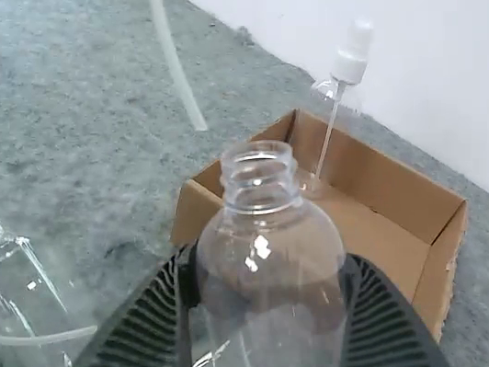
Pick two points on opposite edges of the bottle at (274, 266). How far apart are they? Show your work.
Real span ≈ 4.1 cm
Opposite edges: (197, 268), (342, 266)
Span in pixels = √((342 − 197)² + (268 − 266)²) = 145 px
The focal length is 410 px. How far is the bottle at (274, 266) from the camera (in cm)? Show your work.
Depth = focal length × real span ÷ span in pixels = 410 × 4.1 ÷ 145 = 11.6 cm
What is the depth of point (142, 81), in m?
0.388
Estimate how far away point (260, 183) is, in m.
0.113
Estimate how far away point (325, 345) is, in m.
0.120
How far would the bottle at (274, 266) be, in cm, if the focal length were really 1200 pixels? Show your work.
Depth = focal length × real span ÷ span in pixels = 1200 × 4.1 ÷ 145 = 33.9 cm
